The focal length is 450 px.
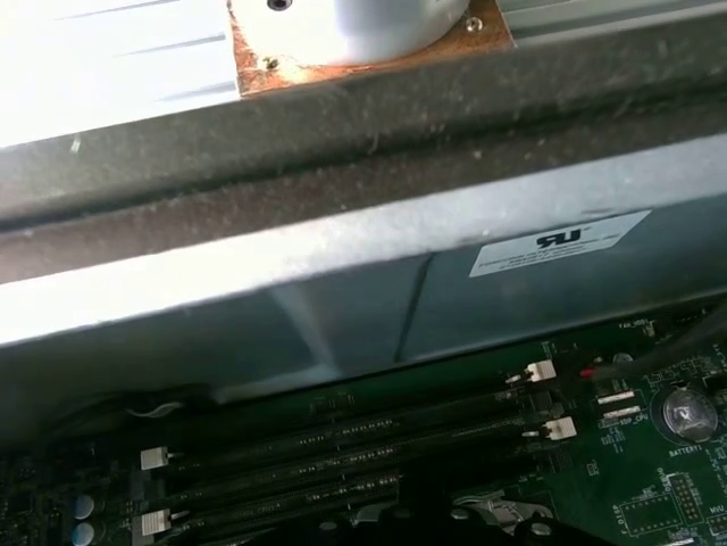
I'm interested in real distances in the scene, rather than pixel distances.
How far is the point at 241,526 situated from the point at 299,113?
0.161m

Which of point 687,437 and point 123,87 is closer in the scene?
point 687,437

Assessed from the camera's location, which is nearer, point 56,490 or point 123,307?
point 123,307

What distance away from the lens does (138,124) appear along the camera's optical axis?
41 millimetres

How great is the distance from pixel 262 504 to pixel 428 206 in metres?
0.154

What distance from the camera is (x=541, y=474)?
0.164 m

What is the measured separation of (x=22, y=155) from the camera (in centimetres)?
3.9

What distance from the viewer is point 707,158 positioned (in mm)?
41

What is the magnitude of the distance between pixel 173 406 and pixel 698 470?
194 mm

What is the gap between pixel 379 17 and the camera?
23.2cm

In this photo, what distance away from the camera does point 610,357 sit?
6.91 inches

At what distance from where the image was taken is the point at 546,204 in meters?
0.040

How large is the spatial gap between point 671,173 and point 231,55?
0.263 meters

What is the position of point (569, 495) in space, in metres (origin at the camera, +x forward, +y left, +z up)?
(0.163, -0.075, -0.079)

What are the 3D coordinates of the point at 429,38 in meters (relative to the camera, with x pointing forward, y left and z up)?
(0.250, -0.038, 0.135)

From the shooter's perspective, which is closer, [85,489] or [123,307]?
[123,307]

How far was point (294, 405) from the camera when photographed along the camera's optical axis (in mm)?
172

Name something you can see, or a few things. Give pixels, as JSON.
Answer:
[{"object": "case wall", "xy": [364, 286]}]
